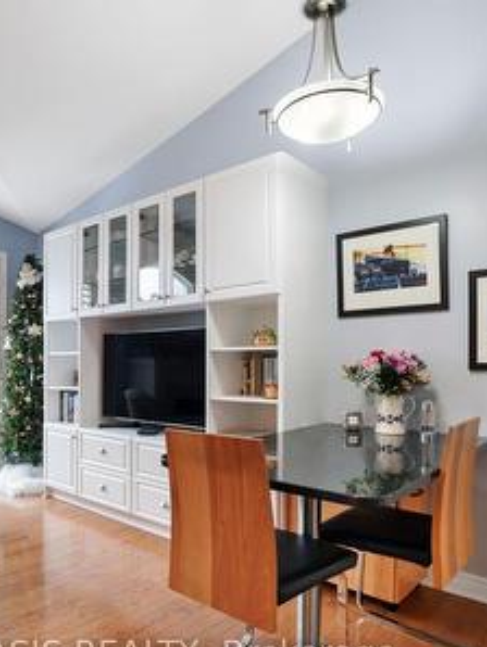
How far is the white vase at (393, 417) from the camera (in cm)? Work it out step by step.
Endpoints: (393, 395), (393, 435)
Physical size: about 19.7 cm
Apparent size = 435 - 395 = 40 px
Focal length: about 510 px
Depth = focal length * physical size / apparent size = 510 * 19.7 / 40 = 251.2 cm
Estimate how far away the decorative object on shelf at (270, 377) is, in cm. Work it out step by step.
Endpoints: (269, 355), (271, 399)
Physical size: about 25.7 cm
Apparent size = sqrt((271 - 269)^2 + (399 - 355)^2) = 44 px
Depth = focal length * physical size / apparent size = 510 * 25.7 / 44 = 297.9 cm
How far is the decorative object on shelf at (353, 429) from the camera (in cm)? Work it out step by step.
Endpoints: (353, 411), (353, 447)
Physical size: about 18.8 cm
Apparent size = 447 - 411 = 36 px
Depth = focal length * physical size / apparent size = 510 * 18.8 / 36 = 266.3 cm
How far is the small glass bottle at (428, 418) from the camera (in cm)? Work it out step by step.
Endpoints: (428, 398), (428, 433)
Physical size: about 17.3 cm
Apparent size = 433 - 398 = 35 px
Depth = focal length * physical size / apparent size = 510 * 17.3 / 35 = 252.1 cm
